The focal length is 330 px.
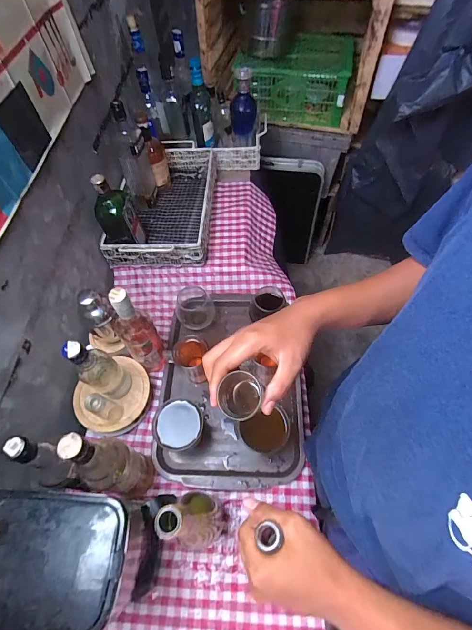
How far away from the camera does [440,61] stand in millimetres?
900

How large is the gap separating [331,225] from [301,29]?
81.7cm

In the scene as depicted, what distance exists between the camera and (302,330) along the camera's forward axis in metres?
0.36

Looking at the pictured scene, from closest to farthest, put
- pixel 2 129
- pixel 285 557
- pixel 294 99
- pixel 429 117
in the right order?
pixel 285 557 < pixel 2 129 < pixel 429 117 < pixel 294 99

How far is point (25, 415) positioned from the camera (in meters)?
0.56

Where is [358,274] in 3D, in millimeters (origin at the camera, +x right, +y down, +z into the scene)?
(659, -224, 1758)

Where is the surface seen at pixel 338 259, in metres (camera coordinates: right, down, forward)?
(0.569, -0.314, 1.803)

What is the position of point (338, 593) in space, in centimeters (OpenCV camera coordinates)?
(9.2, 24.8, 30.7)

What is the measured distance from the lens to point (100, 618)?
0.37 meters

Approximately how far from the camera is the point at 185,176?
103.2 centimetres

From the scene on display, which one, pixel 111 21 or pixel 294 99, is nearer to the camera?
pixel 111 21

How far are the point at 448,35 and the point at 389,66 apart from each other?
0.20m

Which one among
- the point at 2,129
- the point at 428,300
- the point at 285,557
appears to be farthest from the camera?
the point at 2,129

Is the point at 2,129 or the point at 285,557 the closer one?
the point at 285,557

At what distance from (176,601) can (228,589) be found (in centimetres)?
8.7

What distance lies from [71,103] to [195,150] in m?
0.40

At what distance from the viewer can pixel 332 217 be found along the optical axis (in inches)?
63.45

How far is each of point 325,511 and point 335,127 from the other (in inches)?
49.73

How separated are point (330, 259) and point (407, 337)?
160.1 centimetres

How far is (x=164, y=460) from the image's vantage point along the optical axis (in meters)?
0.67

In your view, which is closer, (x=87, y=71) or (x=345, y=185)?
(x=87, y=71)

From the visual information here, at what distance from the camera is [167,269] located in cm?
85.5

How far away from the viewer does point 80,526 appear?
41.3cm
